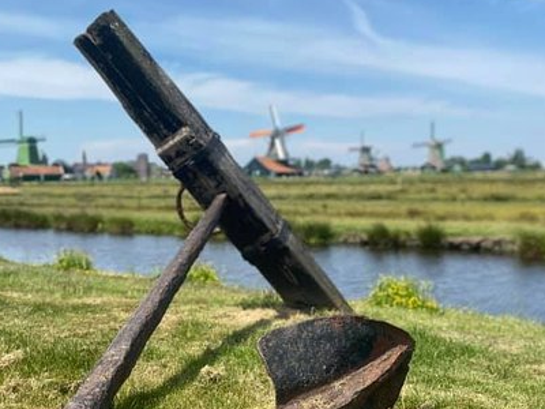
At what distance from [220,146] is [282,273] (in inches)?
68.4

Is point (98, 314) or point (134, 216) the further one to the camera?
point (134, 216)

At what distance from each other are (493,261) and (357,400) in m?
31.0

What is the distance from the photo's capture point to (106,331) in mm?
8248

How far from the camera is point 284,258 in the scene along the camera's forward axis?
28.2ft

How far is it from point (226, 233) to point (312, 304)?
1.53 meters

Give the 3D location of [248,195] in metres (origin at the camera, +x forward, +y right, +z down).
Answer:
(8.03, -0.23, -0.08)

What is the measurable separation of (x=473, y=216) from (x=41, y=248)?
25.8 meters

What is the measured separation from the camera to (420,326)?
997 cm

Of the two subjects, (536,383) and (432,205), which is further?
(432,205)

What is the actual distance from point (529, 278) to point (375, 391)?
25627 mm

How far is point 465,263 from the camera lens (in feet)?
110

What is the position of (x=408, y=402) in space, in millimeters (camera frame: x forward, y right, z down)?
(6119, 1018, 1488)

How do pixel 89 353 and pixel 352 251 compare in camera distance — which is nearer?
pixel 89 353

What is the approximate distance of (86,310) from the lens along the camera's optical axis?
31.2 feet

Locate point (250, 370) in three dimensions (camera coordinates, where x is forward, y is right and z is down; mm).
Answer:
(6959, -192, 1412)

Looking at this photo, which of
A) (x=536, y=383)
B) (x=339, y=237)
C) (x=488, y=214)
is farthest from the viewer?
(x=488, y=214)

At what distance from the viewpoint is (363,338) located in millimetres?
5149

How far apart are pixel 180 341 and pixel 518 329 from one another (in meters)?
5.15

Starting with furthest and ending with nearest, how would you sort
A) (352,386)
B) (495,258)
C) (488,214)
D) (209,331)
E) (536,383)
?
1. (488,214)
2. (495,258)
3. (209,331)
4. (536,383)
5. (352,386)

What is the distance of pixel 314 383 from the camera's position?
16.5 ft

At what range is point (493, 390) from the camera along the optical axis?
264 inches

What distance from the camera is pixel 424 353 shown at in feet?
26.4
